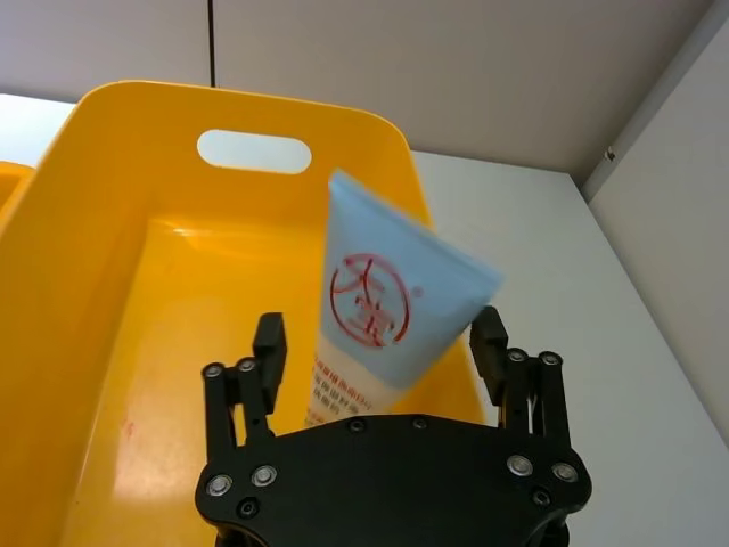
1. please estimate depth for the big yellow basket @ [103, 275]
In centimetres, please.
Estimated at 26.5 centimetres.
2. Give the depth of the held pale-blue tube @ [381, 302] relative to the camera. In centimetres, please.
About 15.6 centimetres from the camera.
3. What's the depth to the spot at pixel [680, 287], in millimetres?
347 millimetres.
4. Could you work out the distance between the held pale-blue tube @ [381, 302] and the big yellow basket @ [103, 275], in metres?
About 0.195 metres apart.
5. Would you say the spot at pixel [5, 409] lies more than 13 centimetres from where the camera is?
yes
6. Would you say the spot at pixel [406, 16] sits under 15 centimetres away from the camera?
no
